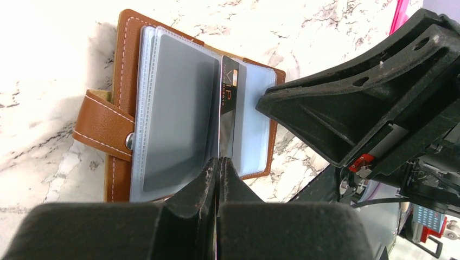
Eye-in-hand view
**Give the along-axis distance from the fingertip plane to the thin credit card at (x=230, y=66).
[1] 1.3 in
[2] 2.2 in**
2

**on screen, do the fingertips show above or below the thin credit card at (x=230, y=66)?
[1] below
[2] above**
1

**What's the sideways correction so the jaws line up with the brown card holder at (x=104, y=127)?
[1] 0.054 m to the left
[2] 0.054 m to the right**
1

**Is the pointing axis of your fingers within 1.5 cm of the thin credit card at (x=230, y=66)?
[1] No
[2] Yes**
1

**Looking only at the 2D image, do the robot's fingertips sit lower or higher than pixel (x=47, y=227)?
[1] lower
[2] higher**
2

